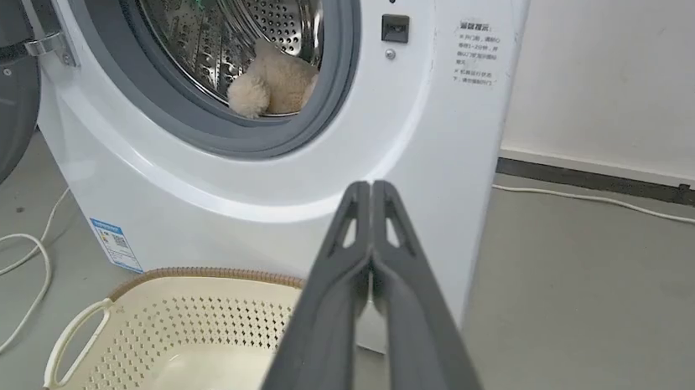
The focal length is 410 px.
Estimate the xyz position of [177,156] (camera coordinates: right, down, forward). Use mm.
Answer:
(-222, -52, 540)

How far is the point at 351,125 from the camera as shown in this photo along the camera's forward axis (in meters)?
0.406

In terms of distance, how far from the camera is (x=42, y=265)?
2.672 ft

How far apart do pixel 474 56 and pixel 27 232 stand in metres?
0.998

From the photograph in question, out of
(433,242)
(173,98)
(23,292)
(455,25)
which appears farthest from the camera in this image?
(23,292)

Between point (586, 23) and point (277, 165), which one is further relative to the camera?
point (586, 23)

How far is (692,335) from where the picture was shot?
2.045ft

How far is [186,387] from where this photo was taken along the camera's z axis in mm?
606

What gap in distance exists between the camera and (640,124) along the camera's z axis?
2.571 ft

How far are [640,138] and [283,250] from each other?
2.464ft

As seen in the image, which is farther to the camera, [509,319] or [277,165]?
[509,319]

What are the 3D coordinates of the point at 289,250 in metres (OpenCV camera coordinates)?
(-0.074, 0.070, 0.534)

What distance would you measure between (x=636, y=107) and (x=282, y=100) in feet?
2.271

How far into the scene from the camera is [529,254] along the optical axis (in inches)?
30.63

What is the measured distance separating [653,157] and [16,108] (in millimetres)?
1075

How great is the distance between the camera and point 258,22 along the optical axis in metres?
0.748

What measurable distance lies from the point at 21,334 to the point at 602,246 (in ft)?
3.426

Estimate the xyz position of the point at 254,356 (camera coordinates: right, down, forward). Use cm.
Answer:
(-13.9, 24.1, 63.5)

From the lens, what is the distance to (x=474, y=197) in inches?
14.88

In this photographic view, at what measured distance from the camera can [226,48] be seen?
63.7cm

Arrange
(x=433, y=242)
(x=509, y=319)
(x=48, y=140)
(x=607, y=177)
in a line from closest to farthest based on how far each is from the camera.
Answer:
(x=433, y=242) < (x=48, y=140) < (x=509, y=319) < (x=607, y=177)

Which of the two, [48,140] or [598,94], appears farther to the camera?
[598,94]

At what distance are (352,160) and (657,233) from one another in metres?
0.717
